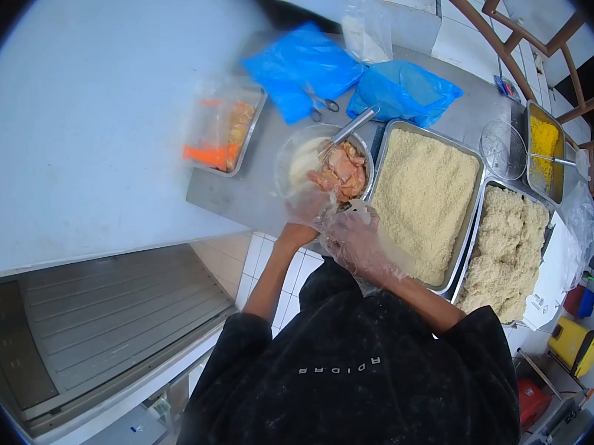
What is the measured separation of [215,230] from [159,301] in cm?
57.2

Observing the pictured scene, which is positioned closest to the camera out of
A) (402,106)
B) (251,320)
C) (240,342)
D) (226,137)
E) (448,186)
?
(240,342)

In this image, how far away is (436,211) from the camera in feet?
1.636

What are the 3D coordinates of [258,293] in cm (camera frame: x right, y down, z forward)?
(-7.1, 13.0, 39.7)

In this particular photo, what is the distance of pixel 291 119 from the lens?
611 millimetres

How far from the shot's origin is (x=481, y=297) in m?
0.410

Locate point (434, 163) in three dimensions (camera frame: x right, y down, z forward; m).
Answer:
(0.349, -0.153, 0.490)

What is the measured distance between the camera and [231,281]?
5.513 ft

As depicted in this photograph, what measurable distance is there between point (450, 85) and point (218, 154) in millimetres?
652

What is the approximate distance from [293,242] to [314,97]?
44.0 cm

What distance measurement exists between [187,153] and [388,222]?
0.613 metres

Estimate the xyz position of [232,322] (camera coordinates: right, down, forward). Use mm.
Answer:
(-111, 172, 355)

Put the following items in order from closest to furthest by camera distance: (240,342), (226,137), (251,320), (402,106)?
(240,342)
(251,320)
(402,106)
(226,137)

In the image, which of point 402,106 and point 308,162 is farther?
point 308,162

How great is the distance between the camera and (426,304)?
1.020 ft

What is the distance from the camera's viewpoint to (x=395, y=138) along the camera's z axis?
0.528 metres

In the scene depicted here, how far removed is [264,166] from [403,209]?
0.398 metres

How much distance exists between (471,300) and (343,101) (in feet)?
2.100

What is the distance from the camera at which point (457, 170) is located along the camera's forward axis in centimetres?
46.4

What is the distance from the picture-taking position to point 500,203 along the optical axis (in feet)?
1.326

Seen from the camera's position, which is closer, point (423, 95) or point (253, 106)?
point (423, 95)

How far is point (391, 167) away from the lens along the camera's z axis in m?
0.530

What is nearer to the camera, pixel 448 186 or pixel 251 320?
pixel 251 320
